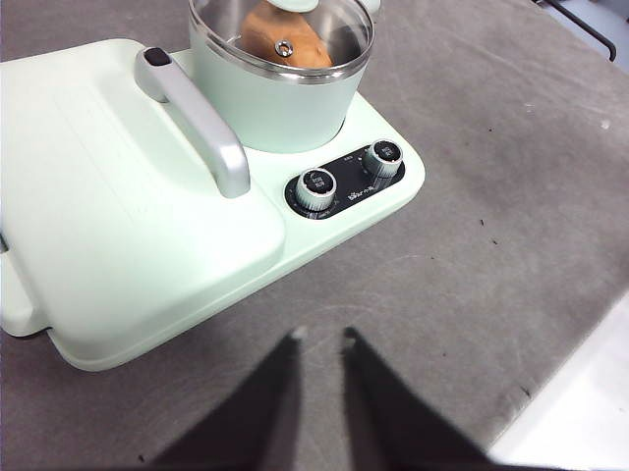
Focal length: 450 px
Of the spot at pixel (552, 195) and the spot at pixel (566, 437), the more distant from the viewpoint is the spot at pixel (552, 195).
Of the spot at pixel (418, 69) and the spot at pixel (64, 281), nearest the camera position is the spot at pixel (64, 281).
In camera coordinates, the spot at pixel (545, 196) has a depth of 55.1 centimetres.
